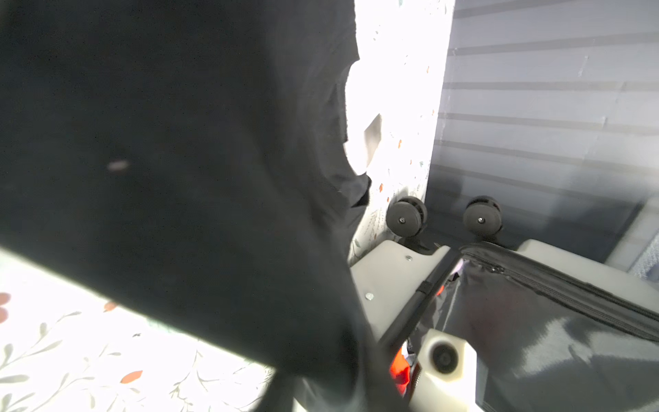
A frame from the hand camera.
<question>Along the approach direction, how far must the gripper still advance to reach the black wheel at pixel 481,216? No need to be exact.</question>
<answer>approx. 11 inches</answer>
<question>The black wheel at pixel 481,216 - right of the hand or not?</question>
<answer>yes</answer>
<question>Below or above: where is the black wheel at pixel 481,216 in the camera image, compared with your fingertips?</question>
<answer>above</answer>
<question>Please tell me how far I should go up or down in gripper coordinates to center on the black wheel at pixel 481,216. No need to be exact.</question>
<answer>down 4 inches</answer>
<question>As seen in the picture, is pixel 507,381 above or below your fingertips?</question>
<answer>below</answer>
